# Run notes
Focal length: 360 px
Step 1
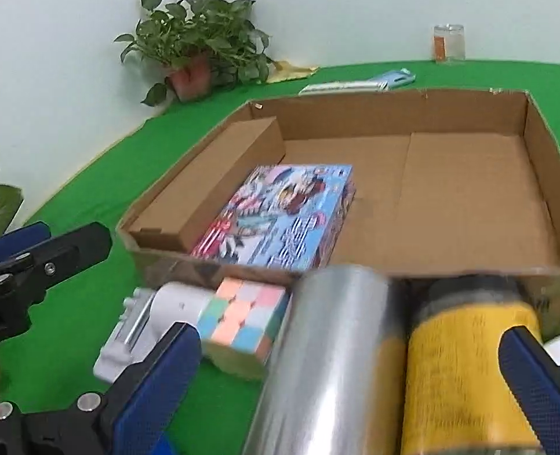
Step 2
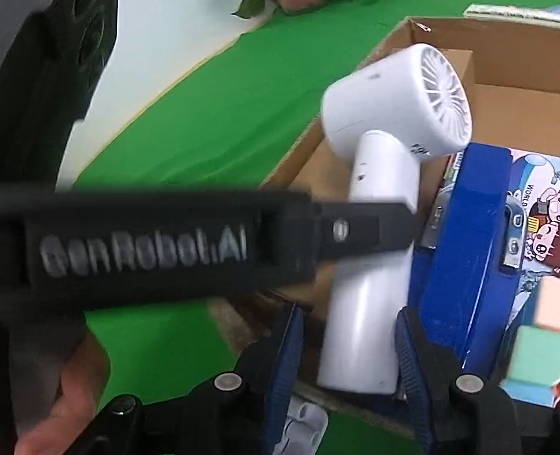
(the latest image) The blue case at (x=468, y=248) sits 0.120 m from the camera.
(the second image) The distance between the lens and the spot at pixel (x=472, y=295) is 0.113 m.
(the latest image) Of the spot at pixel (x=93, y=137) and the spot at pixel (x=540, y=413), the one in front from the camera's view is the spot at pixel (x=540, y=413).
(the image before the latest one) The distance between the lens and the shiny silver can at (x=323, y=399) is 0.157 m.
